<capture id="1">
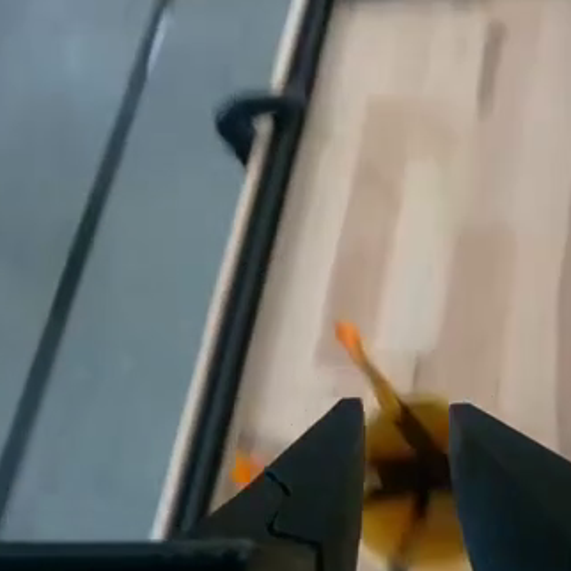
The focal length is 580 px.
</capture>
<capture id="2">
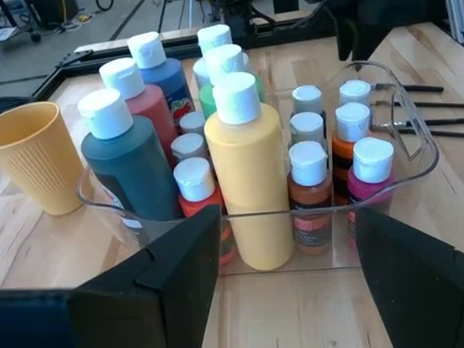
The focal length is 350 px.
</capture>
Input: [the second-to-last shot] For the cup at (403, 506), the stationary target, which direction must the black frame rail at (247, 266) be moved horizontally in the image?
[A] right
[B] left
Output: [A]
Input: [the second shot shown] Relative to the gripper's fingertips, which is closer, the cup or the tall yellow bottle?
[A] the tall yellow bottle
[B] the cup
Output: [A]
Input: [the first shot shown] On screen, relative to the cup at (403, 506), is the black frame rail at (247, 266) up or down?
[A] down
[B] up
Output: [B]
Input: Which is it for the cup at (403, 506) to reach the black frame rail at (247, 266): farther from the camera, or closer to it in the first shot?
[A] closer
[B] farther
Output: [B]
